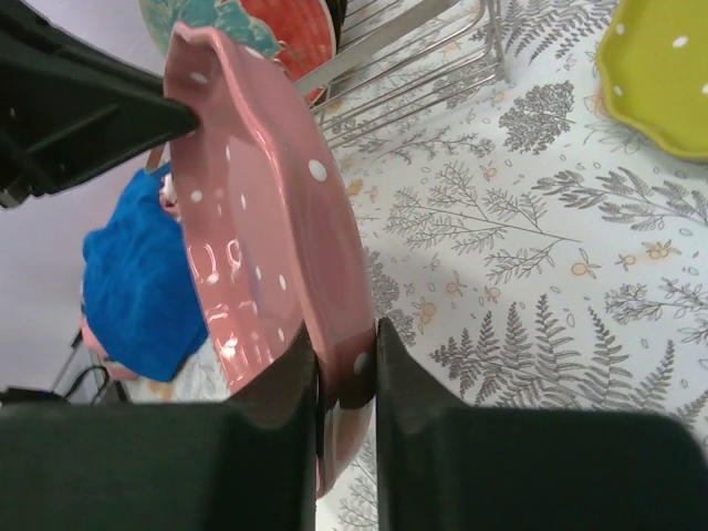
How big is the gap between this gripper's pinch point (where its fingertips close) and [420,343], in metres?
0.186

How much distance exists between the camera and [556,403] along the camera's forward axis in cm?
25.1

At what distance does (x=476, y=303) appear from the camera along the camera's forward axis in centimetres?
30.7

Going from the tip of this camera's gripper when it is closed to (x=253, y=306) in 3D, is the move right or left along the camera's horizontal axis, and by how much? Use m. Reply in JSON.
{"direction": "left", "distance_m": 0.053}

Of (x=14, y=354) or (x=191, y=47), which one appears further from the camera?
(x=14, y=354)

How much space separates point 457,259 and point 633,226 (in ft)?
0.380

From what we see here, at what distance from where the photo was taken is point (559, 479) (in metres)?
0.031

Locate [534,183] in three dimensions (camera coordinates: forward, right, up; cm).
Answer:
(31.1, 13.0, 6.3)

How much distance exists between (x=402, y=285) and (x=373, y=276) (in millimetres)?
34

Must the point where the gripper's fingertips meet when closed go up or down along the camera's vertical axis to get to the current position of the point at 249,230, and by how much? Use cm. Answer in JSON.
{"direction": "up", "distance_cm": 3.9}

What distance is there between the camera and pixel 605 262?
261mm

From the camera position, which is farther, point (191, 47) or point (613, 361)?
point (613, 361)

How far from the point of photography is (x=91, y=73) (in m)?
0.198

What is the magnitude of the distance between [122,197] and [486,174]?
1.685 ft

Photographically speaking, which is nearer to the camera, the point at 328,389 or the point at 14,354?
the point at 328,389

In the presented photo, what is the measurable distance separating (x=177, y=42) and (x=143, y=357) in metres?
0.430

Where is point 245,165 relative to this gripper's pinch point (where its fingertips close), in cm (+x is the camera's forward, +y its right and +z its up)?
(5.0, -4.9, 6.7)

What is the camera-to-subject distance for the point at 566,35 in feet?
1.108

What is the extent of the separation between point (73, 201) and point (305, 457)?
77.4cm

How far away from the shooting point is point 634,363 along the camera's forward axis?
23.4cm

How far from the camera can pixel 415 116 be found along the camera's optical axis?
0.418 meters

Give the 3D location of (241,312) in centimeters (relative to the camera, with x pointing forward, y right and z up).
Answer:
(24.3, -6.3, -2.3)

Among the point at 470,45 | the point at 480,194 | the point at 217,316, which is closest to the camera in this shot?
the point at 217,316

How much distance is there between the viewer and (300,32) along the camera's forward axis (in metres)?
0.456

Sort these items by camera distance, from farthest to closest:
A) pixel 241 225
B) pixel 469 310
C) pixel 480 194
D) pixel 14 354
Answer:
pixel 14 354 > pixel 480 194 > pixel 469 310 > pixel 241 225

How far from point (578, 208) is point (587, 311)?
0.070 metres

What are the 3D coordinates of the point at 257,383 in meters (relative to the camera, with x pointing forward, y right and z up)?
(0.089, -0.020, -0.023)
